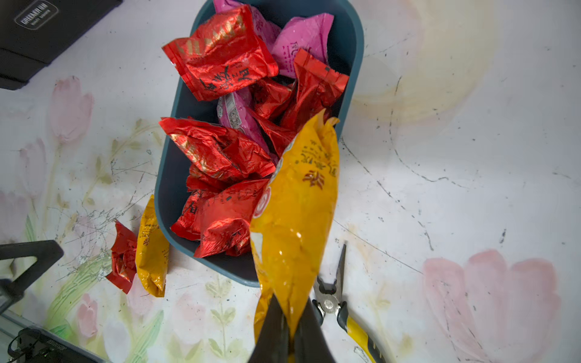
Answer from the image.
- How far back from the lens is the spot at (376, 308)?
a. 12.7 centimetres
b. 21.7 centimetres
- b
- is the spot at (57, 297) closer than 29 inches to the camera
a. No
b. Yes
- b
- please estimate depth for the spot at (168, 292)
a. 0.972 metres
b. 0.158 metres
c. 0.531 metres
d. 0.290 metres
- d
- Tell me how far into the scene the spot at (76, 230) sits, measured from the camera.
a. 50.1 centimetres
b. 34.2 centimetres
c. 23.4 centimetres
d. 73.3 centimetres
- b
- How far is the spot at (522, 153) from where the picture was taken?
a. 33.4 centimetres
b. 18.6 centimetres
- b
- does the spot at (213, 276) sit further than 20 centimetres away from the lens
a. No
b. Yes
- b
